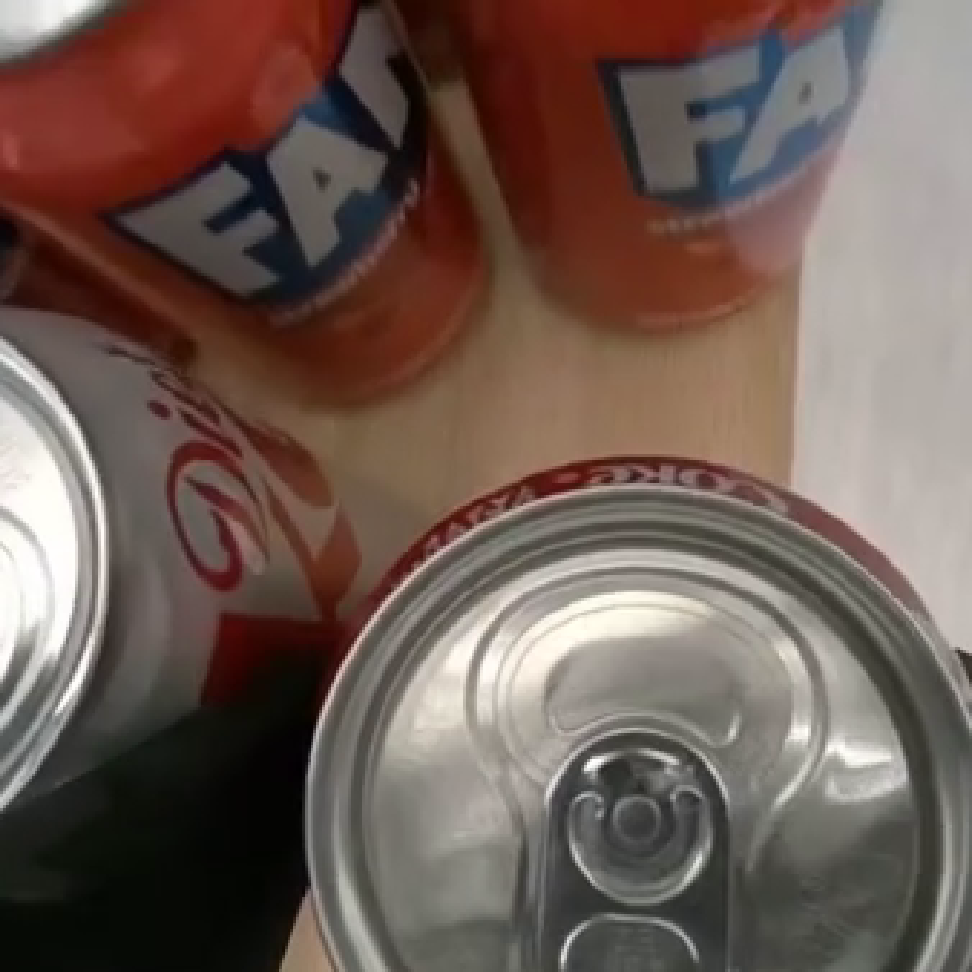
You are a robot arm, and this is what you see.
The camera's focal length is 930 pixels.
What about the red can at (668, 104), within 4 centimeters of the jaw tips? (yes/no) no
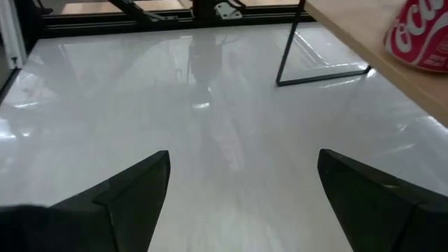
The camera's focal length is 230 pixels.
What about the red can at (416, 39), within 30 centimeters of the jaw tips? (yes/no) yes
